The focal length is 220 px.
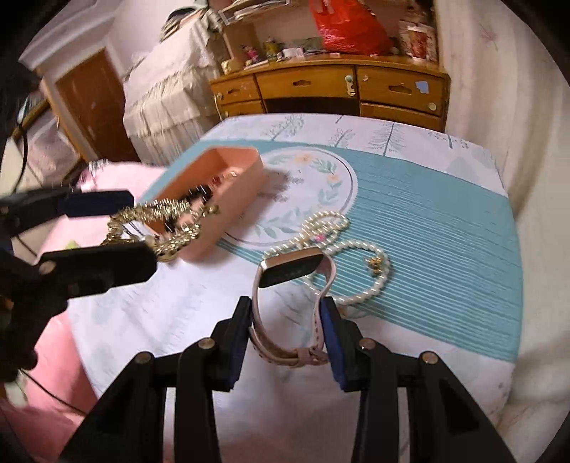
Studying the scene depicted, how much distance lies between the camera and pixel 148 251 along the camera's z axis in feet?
0.253

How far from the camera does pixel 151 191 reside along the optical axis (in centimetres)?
40.0

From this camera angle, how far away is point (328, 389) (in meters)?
0.141

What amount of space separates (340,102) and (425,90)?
0.365m

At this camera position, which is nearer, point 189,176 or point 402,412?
point 402,412

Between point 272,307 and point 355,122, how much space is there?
1.220ft

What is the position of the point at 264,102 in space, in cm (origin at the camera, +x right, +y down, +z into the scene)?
(-10.7, -72.6, 93.3)

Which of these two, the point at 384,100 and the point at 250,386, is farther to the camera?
the point at 384,100

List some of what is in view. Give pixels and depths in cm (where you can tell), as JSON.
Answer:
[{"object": "pearl necklace", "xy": [356, 249]}, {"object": "pink-strapped watch", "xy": [290, 276], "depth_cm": 14.8}, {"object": "tablecloth", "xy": [428, 221], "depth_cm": 20.5}]

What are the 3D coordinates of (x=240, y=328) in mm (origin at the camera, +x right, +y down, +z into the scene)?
(-21, 39, 95)

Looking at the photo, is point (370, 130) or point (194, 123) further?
point (194, 123)

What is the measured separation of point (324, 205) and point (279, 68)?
879 millimetres

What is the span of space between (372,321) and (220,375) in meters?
0.139

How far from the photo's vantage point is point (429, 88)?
485 mm

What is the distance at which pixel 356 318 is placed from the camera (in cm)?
17.1

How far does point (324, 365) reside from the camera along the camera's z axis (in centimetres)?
15.4

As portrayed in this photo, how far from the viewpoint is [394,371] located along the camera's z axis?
0.060 m

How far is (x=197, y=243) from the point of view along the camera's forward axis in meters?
0.234
